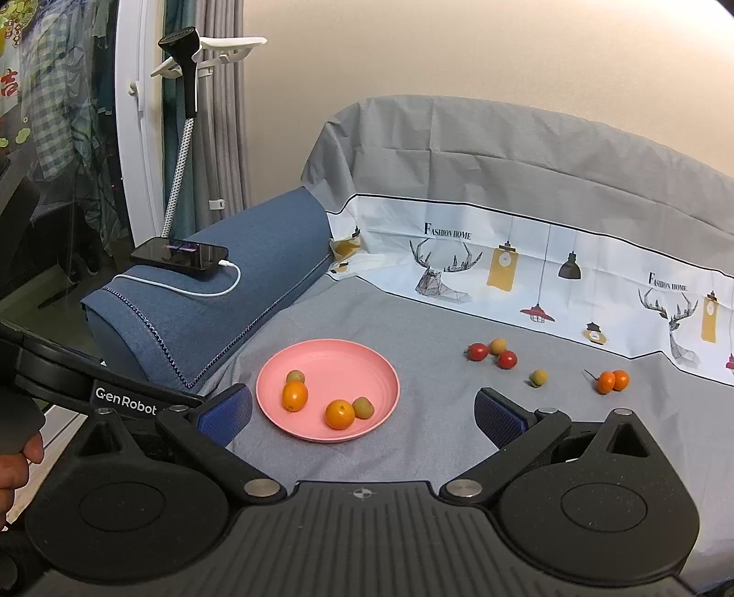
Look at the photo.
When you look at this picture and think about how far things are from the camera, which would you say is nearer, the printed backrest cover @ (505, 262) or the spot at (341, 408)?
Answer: the spot at (341, 408)
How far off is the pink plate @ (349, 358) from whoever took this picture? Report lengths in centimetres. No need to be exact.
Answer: 53 centimetres
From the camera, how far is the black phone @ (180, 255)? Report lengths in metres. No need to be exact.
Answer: 0.46 metres
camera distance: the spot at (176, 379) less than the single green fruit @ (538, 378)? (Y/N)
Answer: Y
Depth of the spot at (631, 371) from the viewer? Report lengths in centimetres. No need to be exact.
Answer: 51 centimetres
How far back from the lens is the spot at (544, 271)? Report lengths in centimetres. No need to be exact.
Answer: 73 centimetres
